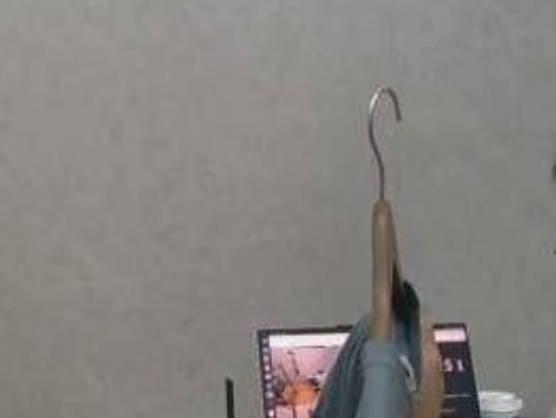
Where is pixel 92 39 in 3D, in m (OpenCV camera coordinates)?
(-0.320, -0.291, 1.439)

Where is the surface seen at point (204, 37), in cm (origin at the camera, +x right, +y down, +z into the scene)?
(-13.0, -29.6, 147.9)

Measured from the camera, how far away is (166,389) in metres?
1.441

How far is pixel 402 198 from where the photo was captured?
150.3 centimetres

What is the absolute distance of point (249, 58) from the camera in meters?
1.493

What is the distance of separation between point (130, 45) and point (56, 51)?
0.128m

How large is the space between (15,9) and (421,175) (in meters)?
0.767

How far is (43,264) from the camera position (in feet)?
4.614

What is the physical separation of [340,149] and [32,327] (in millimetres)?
627

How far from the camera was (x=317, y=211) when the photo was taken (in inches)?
59.42

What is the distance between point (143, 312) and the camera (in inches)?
56.63

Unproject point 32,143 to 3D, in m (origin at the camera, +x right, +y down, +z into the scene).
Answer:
(-0.421, -0.113, 1.412)

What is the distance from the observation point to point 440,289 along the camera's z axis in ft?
5.081

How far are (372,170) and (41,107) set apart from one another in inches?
22.76

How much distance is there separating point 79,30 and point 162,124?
21.2cm

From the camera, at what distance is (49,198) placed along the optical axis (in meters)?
1.413

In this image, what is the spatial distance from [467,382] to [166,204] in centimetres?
58.3

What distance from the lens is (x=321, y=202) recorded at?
1511mm
